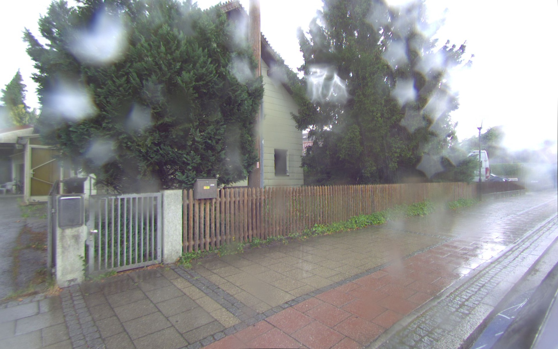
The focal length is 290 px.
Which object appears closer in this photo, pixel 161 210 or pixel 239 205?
pixel 161 210

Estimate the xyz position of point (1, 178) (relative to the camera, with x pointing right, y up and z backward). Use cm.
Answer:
(-2372, -58, -2497)

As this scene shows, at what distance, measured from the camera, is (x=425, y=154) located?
40.3 ft

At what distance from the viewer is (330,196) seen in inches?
273

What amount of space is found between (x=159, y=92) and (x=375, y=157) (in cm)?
804

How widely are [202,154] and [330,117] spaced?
692 centimetres

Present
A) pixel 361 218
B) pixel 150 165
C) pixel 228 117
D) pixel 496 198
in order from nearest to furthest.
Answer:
pixel 150 165 < pixel 228 117 < pixel 361 218 < pixel 496 198

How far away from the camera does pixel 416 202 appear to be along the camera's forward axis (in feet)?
32.3

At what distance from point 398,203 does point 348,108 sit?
3.53 meters

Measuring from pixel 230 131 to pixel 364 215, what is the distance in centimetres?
457

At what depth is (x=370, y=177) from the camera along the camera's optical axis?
11.2 m

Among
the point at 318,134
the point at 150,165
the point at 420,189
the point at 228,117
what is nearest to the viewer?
the point at 150,165

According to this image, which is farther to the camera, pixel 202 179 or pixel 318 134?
pixel 318 134

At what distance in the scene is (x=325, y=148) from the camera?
38.2 feet

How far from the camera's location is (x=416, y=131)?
370 inches

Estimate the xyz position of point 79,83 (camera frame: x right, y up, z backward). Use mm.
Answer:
(-2801, 1201, -4127)

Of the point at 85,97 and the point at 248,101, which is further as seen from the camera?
the point at 248,101

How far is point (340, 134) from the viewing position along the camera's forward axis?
9.32 metres

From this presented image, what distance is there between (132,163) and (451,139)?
44.3 feet

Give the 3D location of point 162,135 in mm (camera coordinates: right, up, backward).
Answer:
(-1799, 552, -4584)

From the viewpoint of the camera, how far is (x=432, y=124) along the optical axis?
9540mm

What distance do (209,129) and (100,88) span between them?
1.59m

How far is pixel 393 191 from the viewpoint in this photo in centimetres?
894
